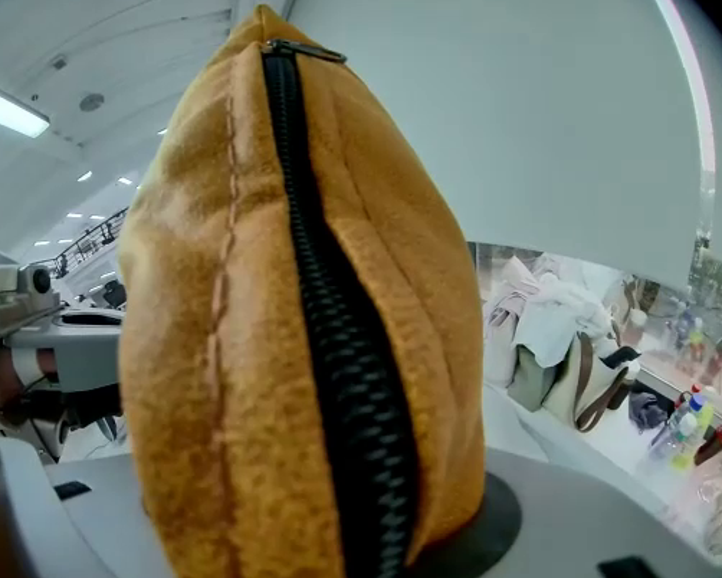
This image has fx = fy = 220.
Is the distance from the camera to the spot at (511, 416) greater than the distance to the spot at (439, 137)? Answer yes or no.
no
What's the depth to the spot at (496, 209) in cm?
69.3 cm
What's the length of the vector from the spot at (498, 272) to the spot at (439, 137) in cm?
62.5 cm
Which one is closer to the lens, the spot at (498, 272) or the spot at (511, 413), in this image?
the spot at (511, 413)
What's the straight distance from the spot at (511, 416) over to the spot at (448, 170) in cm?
88.5 cm
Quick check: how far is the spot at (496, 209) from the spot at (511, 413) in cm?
66.5 cm
